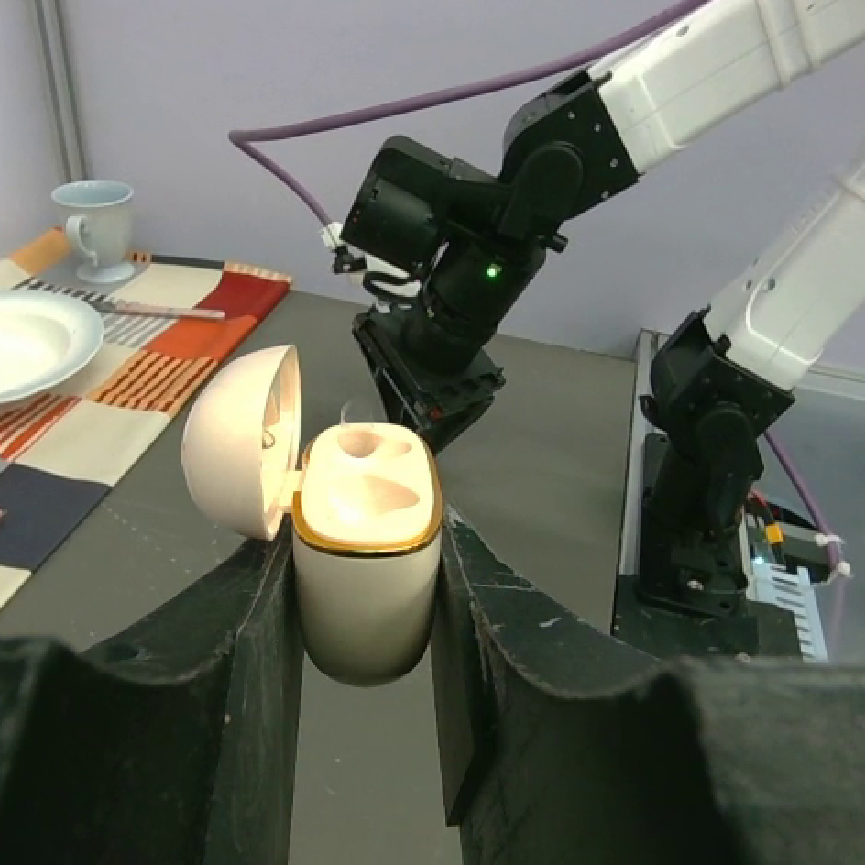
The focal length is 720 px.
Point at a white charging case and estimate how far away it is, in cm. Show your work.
Position in the image: (363, 503)
Edges: (229, 365), (429, 634)
Apparent size = sqrt((429 - 229)**2 + (634 - 365)**2) = 335 px
True size ~ 5.2 cm
Distance = focal length * true size / apparent size = 720 * 5.2 / 335 = 11.2 cm
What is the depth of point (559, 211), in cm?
39.3
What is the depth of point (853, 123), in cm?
62.7
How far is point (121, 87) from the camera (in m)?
0.842
